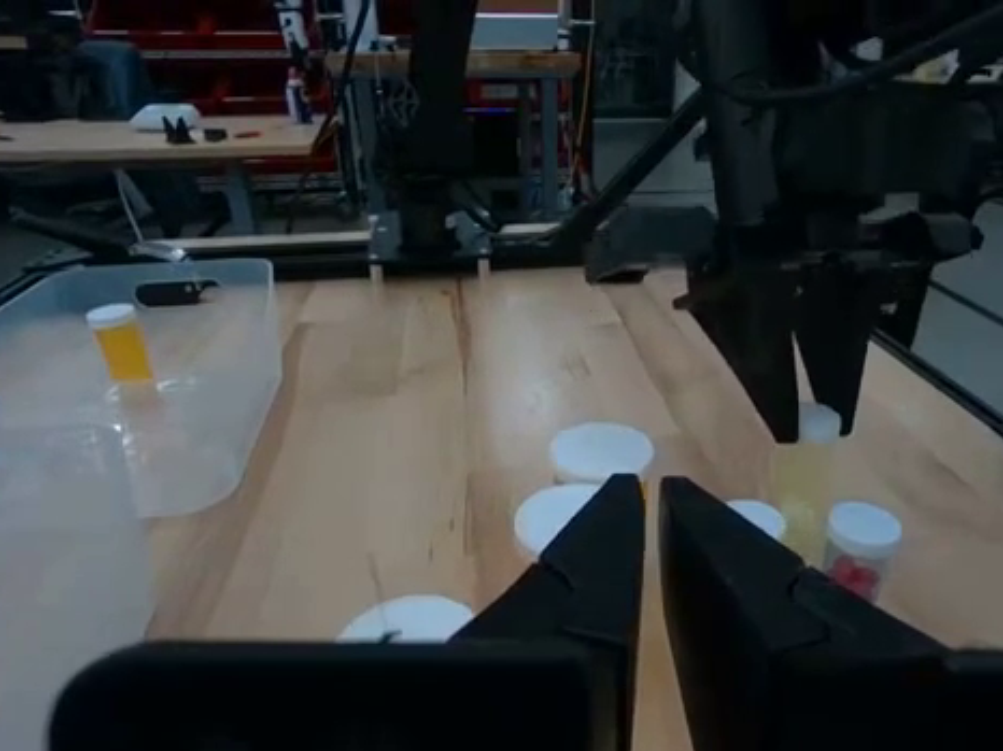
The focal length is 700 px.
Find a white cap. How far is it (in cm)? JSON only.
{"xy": [862, 526], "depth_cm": 26.6}
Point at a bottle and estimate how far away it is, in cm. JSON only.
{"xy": [799, 476], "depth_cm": 31.6}
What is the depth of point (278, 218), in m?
3.092
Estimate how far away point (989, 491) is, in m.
0.384
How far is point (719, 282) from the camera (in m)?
0.283
